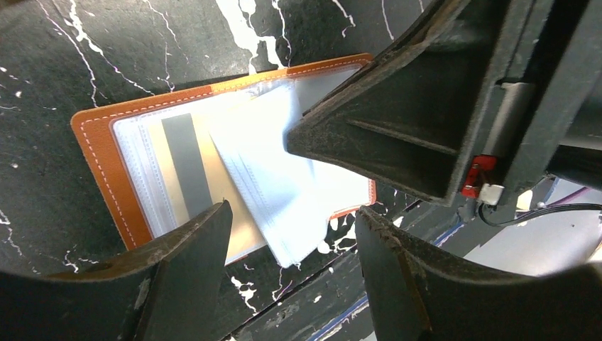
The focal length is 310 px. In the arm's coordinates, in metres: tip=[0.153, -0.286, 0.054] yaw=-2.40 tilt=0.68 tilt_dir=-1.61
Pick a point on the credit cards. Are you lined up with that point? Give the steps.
Credit cards: at (186, 171)
Spot straight below the gripper: (264, 185)
Error right in the picture ≈ -0.040 m
Error up in the picture ≈ 0.016 m
Picture right, in the arm's axes = (cos(yaw), sin(yaw)) = (cos(-2.40), sin(-2.40)) = (-0.737, -0.675)
Picture up, in the arm's axes = (-sin(yaw), cos(yaw)) = (0.675, -0.737)
Move = error right · picture right + error up · picture up = -0.040 · (-0.737, -0.675) + 0.016 · (0.675, -0.737) = (0.040, 0.015) m
Goal = tip + move = (0.153, -0.286) + (0.040, 0.015) = (0.193, -0.271) m
Length of the move = √(0.040² + 0.015²) = 0.043 m
Lined up (within 0.02 m)? 0.043 ≥ 0.02, so no
